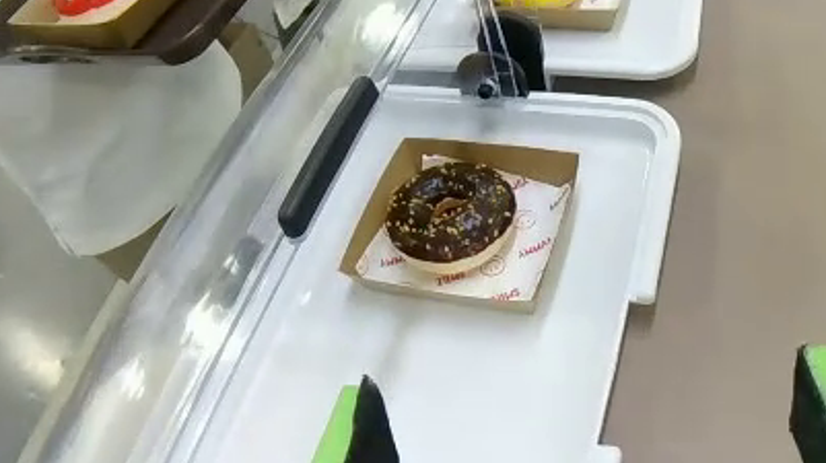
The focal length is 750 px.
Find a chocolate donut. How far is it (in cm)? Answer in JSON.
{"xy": [450, 217], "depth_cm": 51.7}
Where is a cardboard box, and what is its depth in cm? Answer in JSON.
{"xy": [52, 29], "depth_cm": 46.4}
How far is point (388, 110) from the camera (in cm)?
63.0
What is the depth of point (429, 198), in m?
0.532
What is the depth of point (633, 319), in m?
0.479
